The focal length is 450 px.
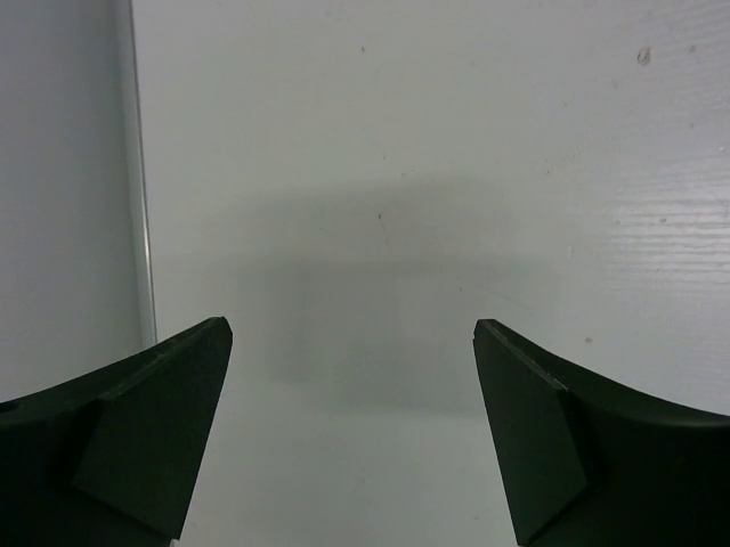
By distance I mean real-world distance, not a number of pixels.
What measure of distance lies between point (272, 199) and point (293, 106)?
57 millimetres

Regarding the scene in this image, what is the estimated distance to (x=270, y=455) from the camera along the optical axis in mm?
297

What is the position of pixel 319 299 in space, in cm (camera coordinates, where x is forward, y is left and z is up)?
(27.1, 2.9, -1.2)

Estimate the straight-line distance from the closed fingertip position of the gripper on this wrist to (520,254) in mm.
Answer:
115

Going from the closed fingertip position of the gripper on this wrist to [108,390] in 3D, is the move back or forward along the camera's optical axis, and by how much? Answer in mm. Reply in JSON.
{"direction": "back", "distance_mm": 64}

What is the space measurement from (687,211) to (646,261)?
2.7cm

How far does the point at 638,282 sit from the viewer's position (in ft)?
0.670

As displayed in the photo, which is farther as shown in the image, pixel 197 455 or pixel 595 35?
pixel 595 35

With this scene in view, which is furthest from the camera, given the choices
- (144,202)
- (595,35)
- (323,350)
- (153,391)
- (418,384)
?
(144,202)

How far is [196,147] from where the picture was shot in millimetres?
298

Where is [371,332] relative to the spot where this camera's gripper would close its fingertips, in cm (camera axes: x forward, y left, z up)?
(11.0, -0.8, -1.4)

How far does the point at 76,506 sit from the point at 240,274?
0.743 ft

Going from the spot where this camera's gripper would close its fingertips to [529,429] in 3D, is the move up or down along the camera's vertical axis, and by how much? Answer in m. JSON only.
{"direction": "down", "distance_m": 0.017}

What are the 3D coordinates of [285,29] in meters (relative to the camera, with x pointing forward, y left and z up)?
(0.263, 0.049, 0.149)

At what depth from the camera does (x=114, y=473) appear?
8.4 cm

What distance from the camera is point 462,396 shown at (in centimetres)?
24.2

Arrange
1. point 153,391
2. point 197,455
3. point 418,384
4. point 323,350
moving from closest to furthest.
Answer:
point 153,391 < point 197,455 < point 418,384 < point 323,350

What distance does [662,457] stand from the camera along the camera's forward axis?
5.5 centimetres

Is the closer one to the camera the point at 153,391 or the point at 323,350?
the point at 153,391

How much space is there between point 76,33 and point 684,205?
0.462 meters

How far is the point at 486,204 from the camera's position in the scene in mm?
228

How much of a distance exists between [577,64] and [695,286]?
4.50 inches

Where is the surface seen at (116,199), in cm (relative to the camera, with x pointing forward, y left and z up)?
(40.5, 23.0, 7.3)

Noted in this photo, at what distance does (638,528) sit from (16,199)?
16.73 inches

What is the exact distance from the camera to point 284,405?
0.947 ft

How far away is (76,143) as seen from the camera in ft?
1.237

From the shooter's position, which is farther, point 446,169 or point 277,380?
point 277,380
